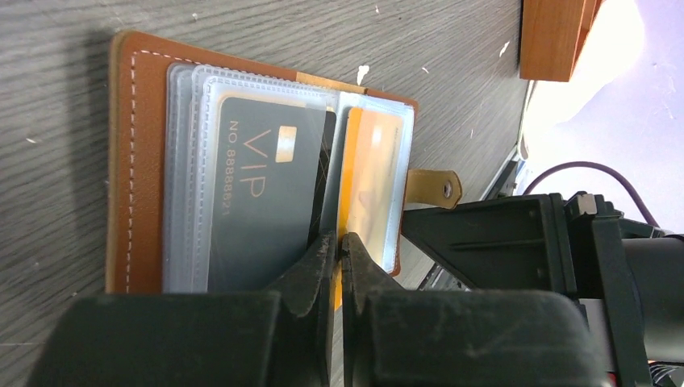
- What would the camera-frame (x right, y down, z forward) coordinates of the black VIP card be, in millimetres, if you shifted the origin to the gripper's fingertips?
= (-18, -33, -44)
